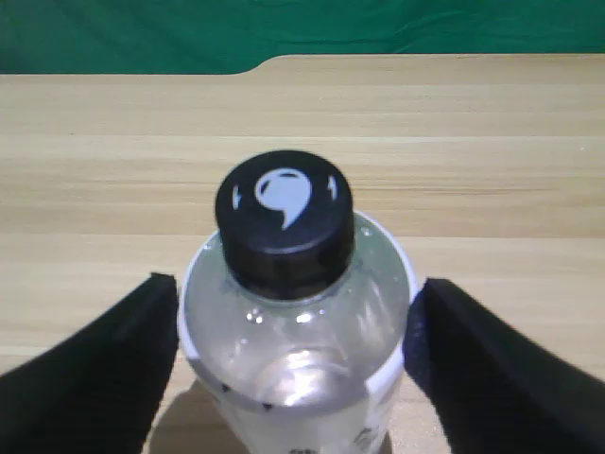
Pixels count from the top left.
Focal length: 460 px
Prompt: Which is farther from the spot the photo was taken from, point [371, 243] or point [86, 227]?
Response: Point [86, 227]

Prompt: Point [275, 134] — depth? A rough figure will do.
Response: Roughly 0.34 metres

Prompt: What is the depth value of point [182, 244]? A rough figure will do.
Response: Roughly 0.29 metres

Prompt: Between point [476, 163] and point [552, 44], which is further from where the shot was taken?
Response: Point [552, 44]

